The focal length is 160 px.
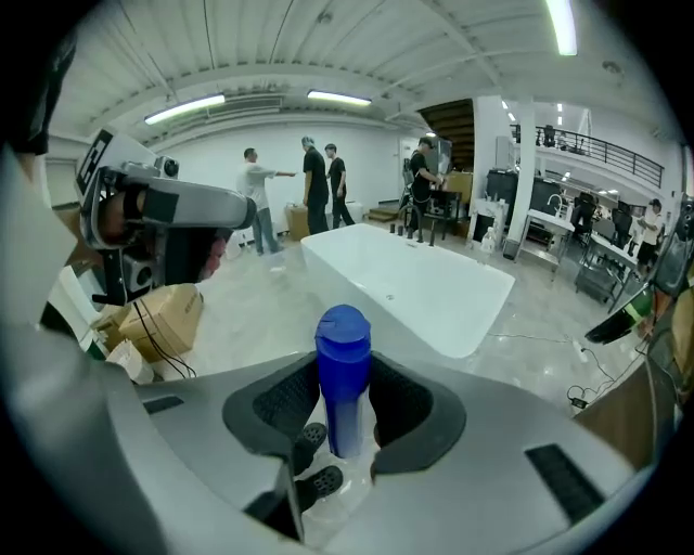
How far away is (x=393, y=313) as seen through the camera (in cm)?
59.9

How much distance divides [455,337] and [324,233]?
4.445 feet

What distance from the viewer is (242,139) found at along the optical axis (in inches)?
94.45

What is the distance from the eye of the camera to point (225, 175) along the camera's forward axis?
2557 mm

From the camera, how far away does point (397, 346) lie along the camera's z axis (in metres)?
0.64

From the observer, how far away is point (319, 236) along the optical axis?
1.47 metres

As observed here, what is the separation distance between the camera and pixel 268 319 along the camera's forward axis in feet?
4.54

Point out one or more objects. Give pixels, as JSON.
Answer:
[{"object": "bottle", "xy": [343, 369]}]

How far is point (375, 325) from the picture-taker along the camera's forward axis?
0.74m

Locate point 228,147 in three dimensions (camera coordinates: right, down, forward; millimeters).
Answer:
(-2336, -2509, 2346)

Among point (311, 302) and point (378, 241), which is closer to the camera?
point (378, 241)

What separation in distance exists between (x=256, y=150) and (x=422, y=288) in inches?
154.09

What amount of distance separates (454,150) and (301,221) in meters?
4.25

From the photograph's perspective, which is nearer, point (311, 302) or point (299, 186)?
point (311, 302)

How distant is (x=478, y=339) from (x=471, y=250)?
238.5 centimetres

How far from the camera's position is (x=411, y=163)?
6.636 ft

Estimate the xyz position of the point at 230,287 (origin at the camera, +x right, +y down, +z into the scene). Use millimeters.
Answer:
(-1522, 178, 1897)

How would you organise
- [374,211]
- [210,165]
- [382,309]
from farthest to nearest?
[374,211] → [210,165] → [382,309]
